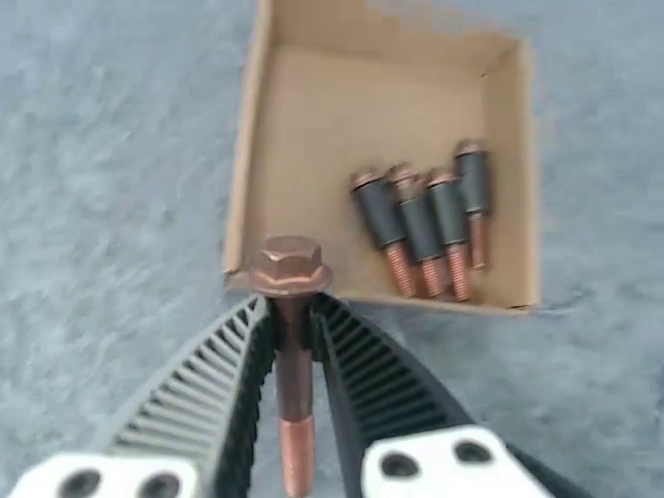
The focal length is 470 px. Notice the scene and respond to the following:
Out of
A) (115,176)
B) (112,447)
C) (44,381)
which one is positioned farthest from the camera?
(115,176)

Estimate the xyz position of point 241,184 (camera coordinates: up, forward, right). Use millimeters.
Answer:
(30, 207, -40)

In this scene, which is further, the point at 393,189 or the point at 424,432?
the point at 393,189

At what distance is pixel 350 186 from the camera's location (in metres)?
0.264

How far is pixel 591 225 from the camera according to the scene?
28.6 centimetres

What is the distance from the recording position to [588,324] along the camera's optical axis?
26.1 cm

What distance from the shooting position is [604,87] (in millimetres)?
317

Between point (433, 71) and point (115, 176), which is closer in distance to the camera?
point (115, 176)

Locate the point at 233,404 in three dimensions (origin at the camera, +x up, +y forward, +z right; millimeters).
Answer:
(-29, 88, -18)

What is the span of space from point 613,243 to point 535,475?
0.261m

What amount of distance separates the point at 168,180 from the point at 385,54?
0.148 m

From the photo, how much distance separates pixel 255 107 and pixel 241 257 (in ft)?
0.255

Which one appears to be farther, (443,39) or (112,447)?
(443,39)

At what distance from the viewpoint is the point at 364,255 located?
25.4cm

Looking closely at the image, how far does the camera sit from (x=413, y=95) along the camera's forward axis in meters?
0.286

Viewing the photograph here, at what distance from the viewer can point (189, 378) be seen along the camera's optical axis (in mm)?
96

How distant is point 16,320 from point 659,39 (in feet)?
1.455

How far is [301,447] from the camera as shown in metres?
0.122

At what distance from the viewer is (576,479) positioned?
0.239 m

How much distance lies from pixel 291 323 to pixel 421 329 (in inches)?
5.92

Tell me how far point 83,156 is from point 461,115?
0.216 m

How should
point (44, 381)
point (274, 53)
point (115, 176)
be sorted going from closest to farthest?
point (44, 381)
point (115, 176)
point (274, 53)

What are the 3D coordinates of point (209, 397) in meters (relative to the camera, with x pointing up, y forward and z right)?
(-0.028, 0.090, -0.024)
